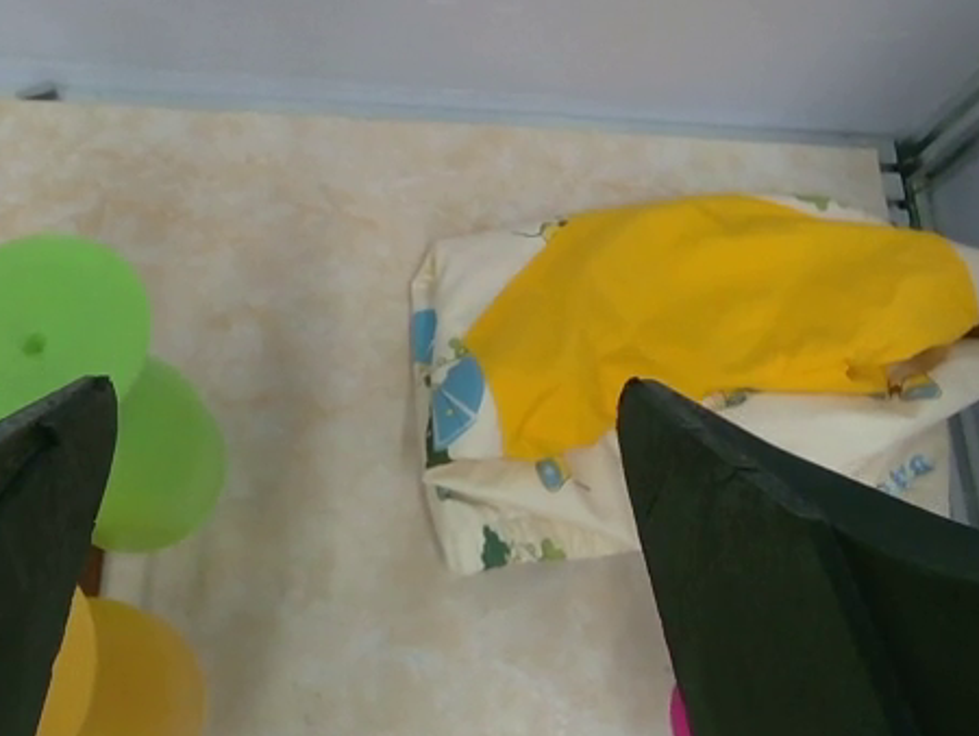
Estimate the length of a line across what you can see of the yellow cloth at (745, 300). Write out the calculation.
Actual size: about 27.5 cm
Endpoints: (472, 354), (959, 258)
Size in the image = sqrt((959 - 472)^2 + (354 - 258)^2) = 496 px
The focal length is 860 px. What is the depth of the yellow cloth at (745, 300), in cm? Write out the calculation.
Depth = focal length * actual size / size in the image = 860 * 27.5 / 496 = 47.7 cm
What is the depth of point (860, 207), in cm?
57.7
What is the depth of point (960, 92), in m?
0.566
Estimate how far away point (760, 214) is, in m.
0.525
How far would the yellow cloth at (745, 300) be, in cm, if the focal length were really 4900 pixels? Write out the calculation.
Depth = focal length * actual size / size in the image = 4900 * 27.5 / 496 = 271.7 cm
